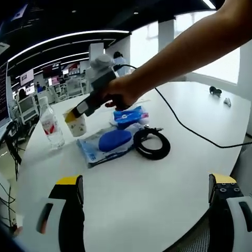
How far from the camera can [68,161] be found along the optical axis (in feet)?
0.926

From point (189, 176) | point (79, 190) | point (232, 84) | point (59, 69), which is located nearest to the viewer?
point (79, 190)

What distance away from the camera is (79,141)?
322 millimetres

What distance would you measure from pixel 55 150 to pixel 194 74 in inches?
113.47

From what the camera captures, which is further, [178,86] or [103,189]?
[178,86]

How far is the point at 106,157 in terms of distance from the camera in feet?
0.908

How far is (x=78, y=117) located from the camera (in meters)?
0.276

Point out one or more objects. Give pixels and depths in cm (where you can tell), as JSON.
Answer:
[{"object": "wet wipes pack", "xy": [104, 146], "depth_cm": 31.0}, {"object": "table", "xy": [137, 194], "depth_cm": 18.7}, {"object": "water bottle", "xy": [51, 126]}, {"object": "black cable coil", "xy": [150, 145]}]

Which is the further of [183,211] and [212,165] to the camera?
[212,165]

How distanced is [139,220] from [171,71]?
280mm

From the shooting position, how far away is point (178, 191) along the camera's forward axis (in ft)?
0.579

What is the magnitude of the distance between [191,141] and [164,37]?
3.444m

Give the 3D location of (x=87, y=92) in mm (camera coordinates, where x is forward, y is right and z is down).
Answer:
(1777, -677, -577)

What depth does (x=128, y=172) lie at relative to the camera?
23.8 cm

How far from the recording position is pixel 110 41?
15.226 ft

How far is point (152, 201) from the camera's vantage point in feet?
0.555

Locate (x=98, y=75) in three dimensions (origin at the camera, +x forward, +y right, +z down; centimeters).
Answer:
(24.0, -6.9, -11.9)

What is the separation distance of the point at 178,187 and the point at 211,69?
2.667 m
